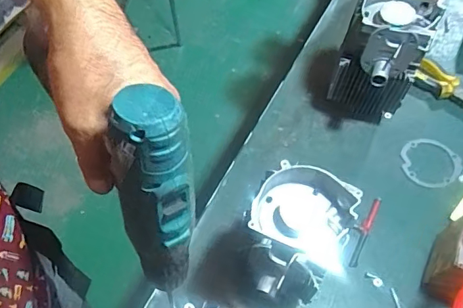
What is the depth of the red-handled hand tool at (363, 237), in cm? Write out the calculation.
Edge pixels: (376, 198), (349, 267)
Actual size across the view ≈ 12.2 cm
Size in pixels = sqrt((376 - 349)^2 + (267 - 198)^2) = 74 px
Focal length ≈ 450 px
Depth = focal length * actual size / size in pixels = 450 * 12.2 / 74 = 74.2 cm
